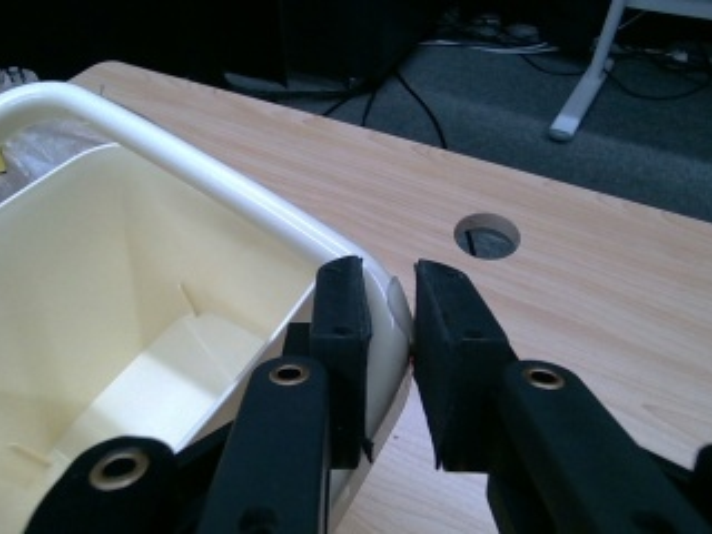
What is the depth value of the bin at (21,334)? Report lengths in inches. Number only.
=> 9.6
If I'm looking through this camera, how far away is point (528,210)? Report lengths in inches. Number only.
=> 15.5
the depth at point (181,272)? Report lengths in inches. Number only.
=> 11.9
how much further is point (548,107) than point (512,510) from the cam
Report lengths in inches. Number only.
=> 59.0
